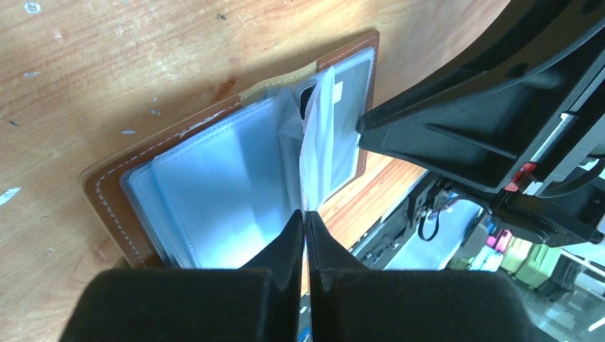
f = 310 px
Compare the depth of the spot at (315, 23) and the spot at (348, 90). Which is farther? The spot at (348, 90).
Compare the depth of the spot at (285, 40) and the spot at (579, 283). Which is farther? The spot at (579, 283).
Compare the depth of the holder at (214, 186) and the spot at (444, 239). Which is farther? The spot at (444, 239).
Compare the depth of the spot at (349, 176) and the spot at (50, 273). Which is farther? The spot at (349, 176).
